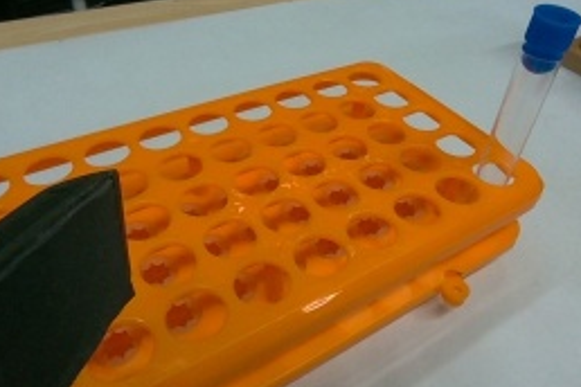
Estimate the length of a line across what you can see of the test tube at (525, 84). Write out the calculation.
Physical size ≈ 7.2 cm
Endpoints: (483, 178), (561, 8)
Apparent size = √((561 - 483)² + (178 - 8)²) = 187 px
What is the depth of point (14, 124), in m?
0.286
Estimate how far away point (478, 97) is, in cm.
35.2
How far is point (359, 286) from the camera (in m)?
0.162
